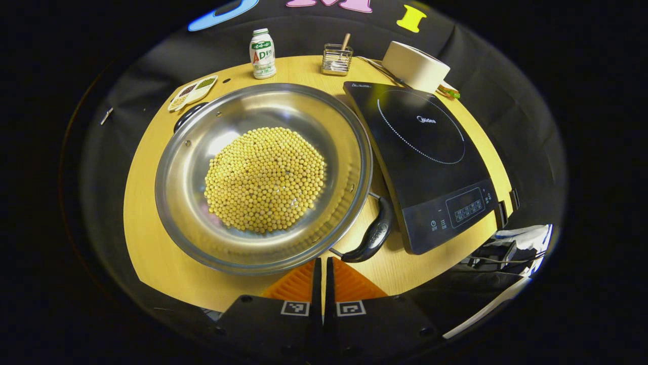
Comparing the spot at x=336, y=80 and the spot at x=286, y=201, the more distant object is the spot at x=336, y=80.
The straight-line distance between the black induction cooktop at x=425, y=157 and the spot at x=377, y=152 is 0.079 m.
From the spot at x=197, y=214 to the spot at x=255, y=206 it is 0.086 m.
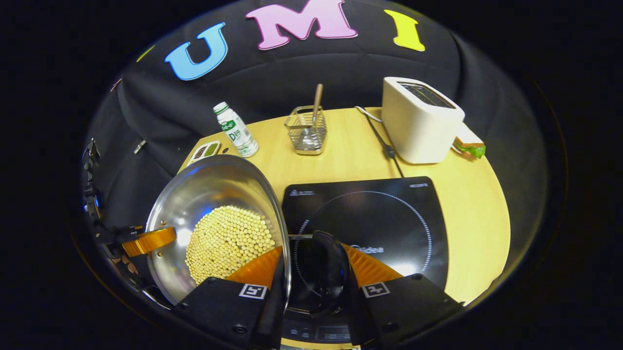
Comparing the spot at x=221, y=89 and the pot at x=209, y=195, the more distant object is the spot at x=221, y=89.
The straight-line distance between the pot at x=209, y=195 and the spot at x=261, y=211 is 0.099 m.
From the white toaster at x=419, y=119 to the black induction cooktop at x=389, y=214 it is 0.193 m.
